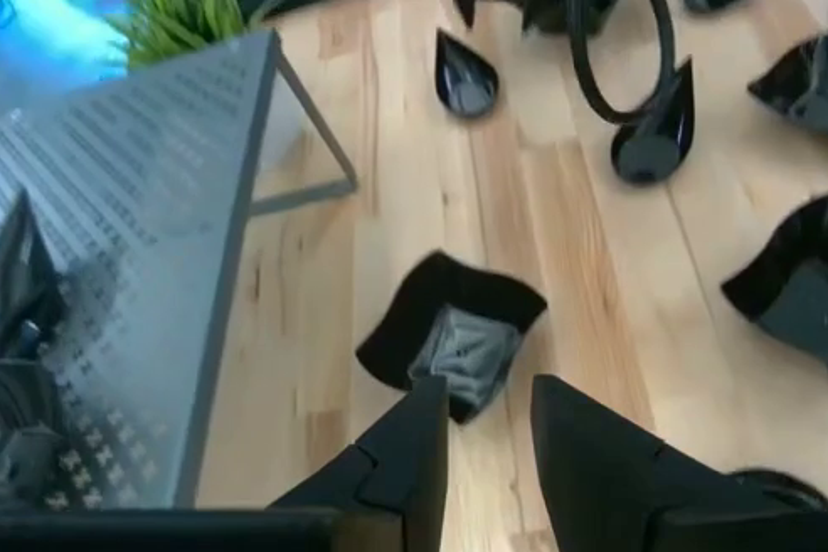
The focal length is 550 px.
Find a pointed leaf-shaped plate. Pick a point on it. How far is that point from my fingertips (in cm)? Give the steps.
Where the fingertips would meet: pixel (493, 403), depth: about 11.0 cm
Pointed leaf-shaped plate: pixel (467, 76), depth: about 43.3 cm
Forward = object depth - fingertip depth = 43.3 - 11.0 = 32.3 cm
Right of the fingertips: about 0.9 cm
Down from the fingertips: about -20.4 cm
Straight-line distance = sqrt(forward^2 + right^2 + down^2) = sqrt(32.3^2 + 0.9^2 + (-20.4)^2) = 38.2 cm
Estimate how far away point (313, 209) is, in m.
0.432
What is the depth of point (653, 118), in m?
0.356
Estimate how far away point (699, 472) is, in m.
0.067
